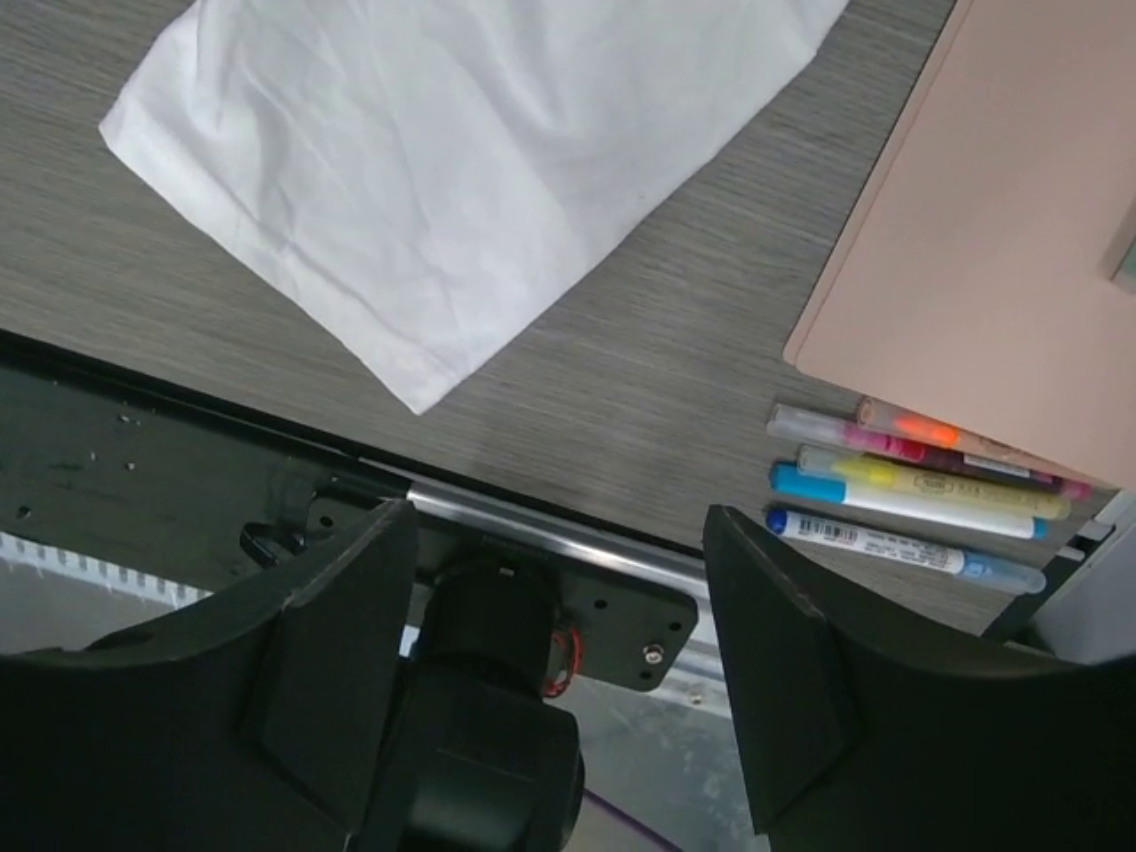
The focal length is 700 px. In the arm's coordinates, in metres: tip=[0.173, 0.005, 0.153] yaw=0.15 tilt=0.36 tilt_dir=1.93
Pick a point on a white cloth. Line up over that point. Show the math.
White cloth: pixel (419, 164)
Where the gripper would land: (593, 290)
Offset right in the image ≈ -0.064 m
Offset up in the image ≈ 0.047 m
Image right, in the arm's axes = (cos(yaw), sin(yaw)) = (cos(0.15), sin(0.15)) = (0.989, 0.149)
Image up, in the arm's axes = (-sin(yaw), cos(yaw)) = (-0.149, 0.989)
Move = offset right * image right + offset up * image up = -0.064 * (0.989, 0.149) + 0.047 * (-0.149, 0.989) = (-0.070, 0.037) m
Goal = tip + move = (0.173, 0.005) + (-0.070, 0.037) = (0.103, 0.042) m
Length of the move = sqrt((-0.070)^2 + 0.037^2) = 0.079 m
Lined up already (within 0.02 m)? 0.079 >= 0.02, so no
